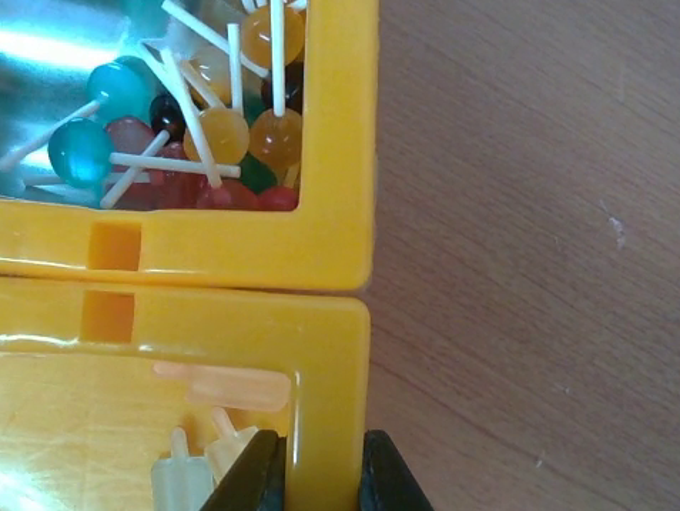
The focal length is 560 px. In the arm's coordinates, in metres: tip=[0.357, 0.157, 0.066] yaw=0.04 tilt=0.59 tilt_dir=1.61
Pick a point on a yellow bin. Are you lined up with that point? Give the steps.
Yellow bin: at (13, 400)
Going straight down, the gripper lands at: (323, 462)
Error right in the picture ~ -0.082 m
Error up in the picture ~ 0.004 m
Picture right, in the arm's axes = (cos(yaw), sin(yaw)) = (cos(0.04), sin(0.04)) = (0.999, 0.040)
Picture up, in the arm's axes = (-sin(yaw), cos(yaw)) = (-0.040, 0.999)
Move = error right * picture right + error up * picture up = -0.082 * (0.999, 0.040) + 0.004 * (-0.040, 0.999) = (-0.082, 0.001) m
Target = tip + move = (0.357, 0.157) + (-0.082, 0.001) = (0.275, 0.158) m
Distance to move = sqrt((-0.082)**2 + 0.001**2) = 0.082 m
Lined up (within 0.02 m)? 0.082 >= 0.02, so no
